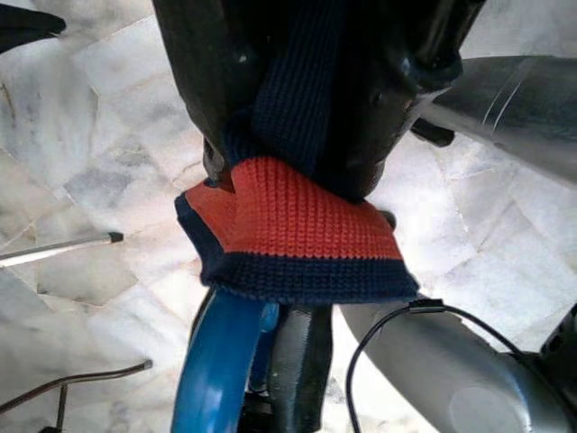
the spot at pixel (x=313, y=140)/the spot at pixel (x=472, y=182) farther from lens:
The spot at pixel (x=472, y=182).
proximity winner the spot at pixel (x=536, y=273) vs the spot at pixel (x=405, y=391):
The spot at pixel (x=405, y=391).
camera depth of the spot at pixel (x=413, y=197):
84.2 cm.
